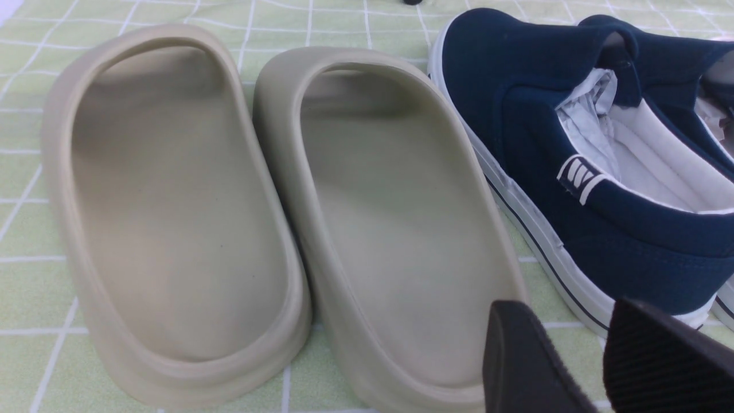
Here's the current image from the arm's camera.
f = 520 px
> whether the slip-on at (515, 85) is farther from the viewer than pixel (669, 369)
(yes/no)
yes
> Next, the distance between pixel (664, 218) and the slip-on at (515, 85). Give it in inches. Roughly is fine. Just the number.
5
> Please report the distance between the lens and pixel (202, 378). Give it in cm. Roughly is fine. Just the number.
22
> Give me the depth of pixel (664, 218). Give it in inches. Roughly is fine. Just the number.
10
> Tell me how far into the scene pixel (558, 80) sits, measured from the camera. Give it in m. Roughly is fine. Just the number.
0.32
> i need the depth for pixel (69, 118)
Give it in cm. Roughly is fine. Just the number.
25
